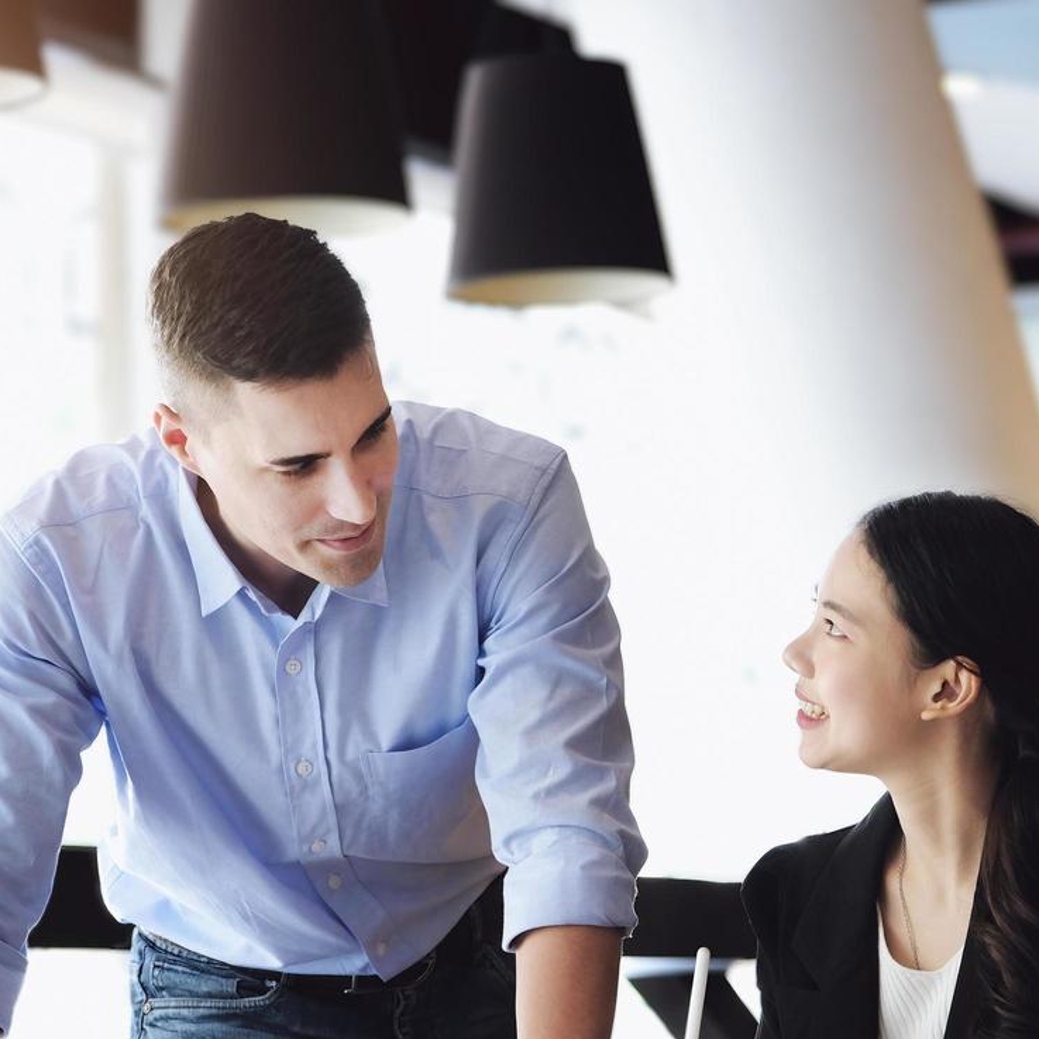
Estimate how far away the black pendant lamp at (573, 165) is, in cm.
542.2
